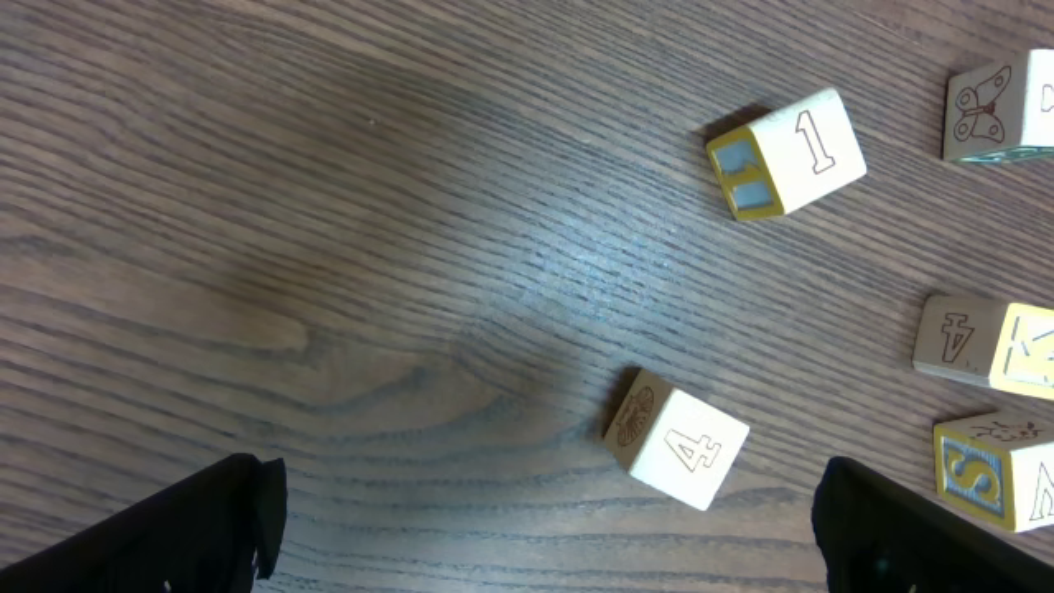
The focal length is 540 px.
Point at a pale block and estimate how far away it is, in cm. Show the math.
Pixel: (676, 438)
Endpoints: (617, 411), (727, 471)
Apparent size = sqrt((727 - 617)^2 + (471 - 411)^2) = 125 px
Real size: about 3.9 cm
Depth = focal length * real size / apparent size = 540 * 3.9 / 125 = 16.8 cm
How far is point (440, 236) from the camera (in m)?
0.18
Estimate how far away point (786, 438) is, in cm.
20.1
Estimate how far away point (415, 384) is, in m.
0.18
